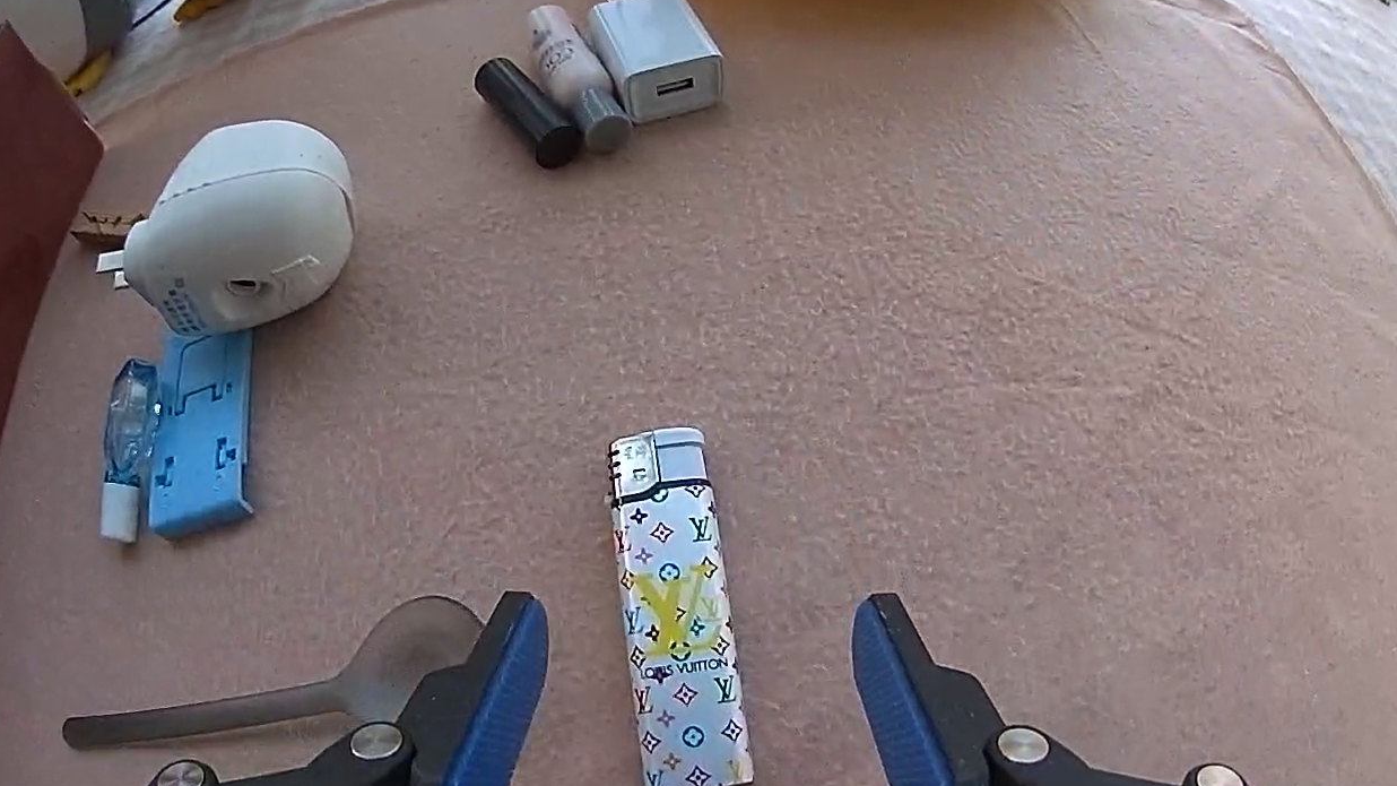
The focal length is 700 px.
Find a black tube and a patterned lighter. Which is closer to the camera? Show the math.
Black tube: at (528, 112), depth: about 20.0 cm
Patterned lighter: at (680, 610), depth: about 14.4 cm
Depths: 14.4 < 20.0
Closer: patterned lighter
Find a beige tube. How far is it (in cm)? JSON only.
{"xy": [571, 72], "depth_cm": 20.1}
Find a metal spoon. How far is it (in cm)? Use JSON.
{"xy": [277, 694], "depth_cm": 14.3}
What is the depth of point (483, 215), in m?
0.20
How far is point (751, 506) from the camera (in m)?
0.16
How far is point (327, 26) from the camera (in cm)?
25.9
